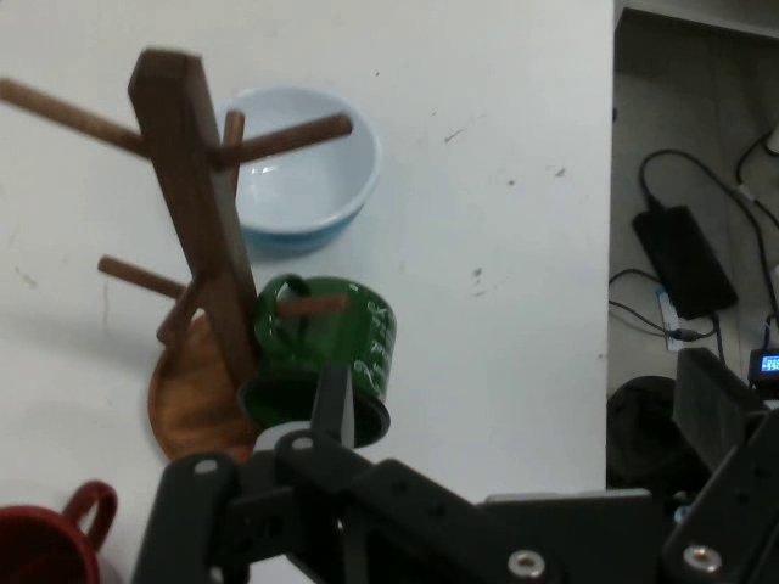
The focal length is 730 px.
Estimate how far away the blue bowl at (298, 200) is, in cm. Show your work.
True size ~ 13.5 cm
Opposite edges: (298, 87), (316, 248)
Size in pixels = sqrt((316 - 298)**2 + (248 - 87)**2) = 162 px
Depth = focal length * true size / size in pixels = 730 * 13.5 / 162 = 60.8 cm
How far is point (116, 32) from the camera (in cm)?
71.4
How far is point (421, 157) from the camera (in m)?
0.664
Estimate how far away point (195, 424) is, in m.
0.502
